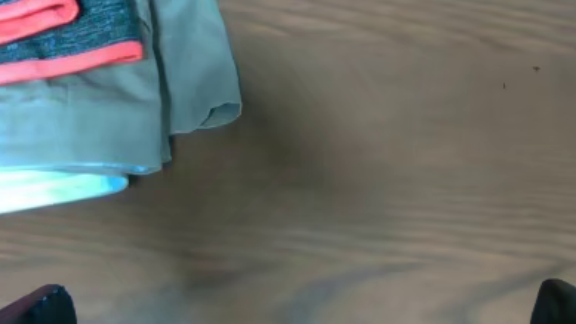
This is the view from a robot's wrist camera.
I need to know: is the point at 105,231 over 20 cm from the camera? Yep
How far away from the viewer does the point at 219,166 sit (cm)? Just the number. 34.4
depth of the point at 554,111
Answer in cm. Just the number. 39.3
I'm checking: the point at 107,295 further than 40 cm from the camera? Nope
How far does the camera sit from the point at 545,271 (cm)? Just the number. 34.7
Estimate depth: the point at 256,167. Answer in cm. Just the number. 34.8
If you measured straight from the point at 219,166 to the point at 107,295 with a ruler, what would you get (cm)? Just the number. 11.0
